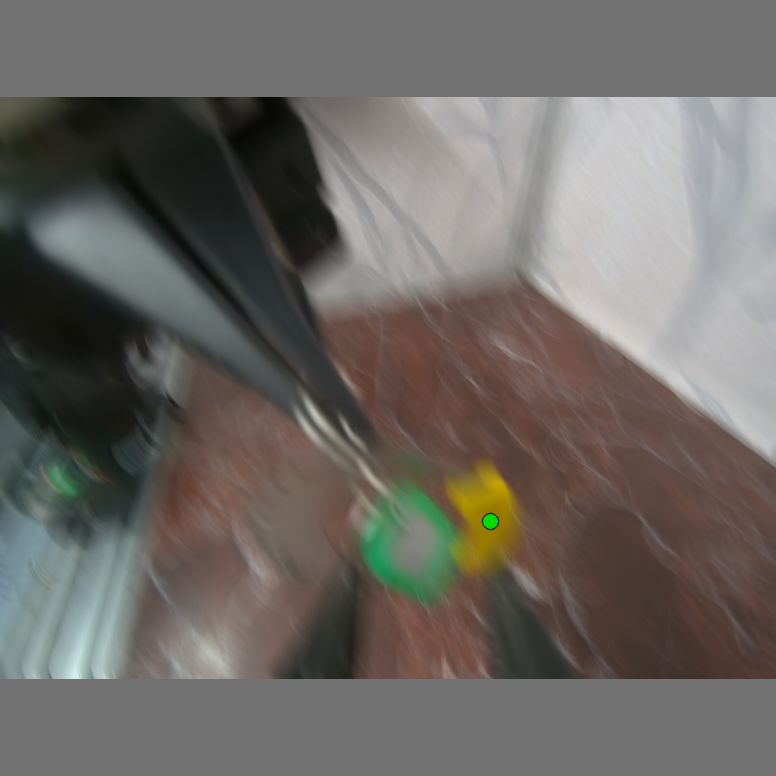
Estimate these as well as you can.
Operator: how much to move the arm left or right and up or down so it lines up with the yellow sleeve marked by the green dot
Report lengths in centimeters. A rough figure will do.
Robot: 2 cm right; 1 cm up
